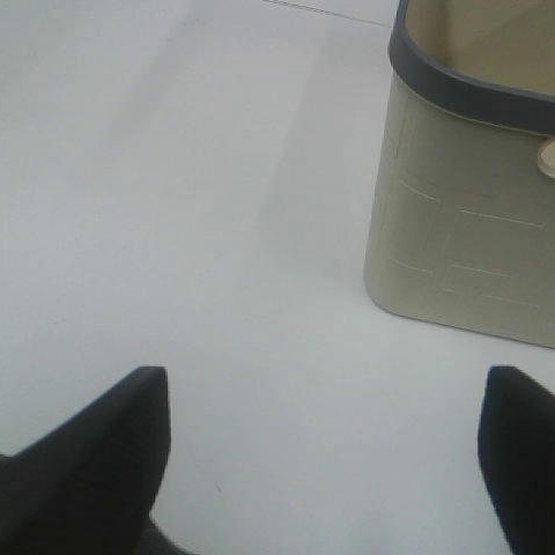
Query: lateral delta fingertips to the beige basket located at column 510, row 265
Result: 11.8 cm right.
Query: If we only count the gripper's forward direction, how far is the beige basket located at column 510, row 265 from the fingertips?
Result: 22.5 cm.
